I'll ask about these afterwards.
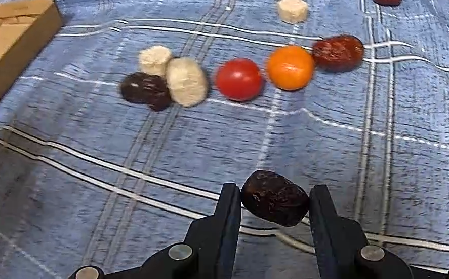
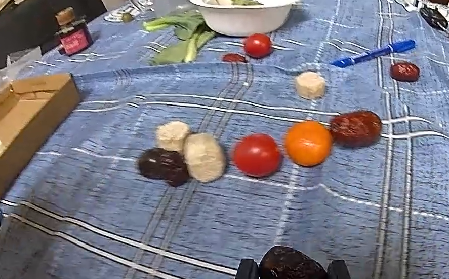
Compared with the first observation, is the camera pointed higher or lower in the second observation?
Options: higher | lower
higher
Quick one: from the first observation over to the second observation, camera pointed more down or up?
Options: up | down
up
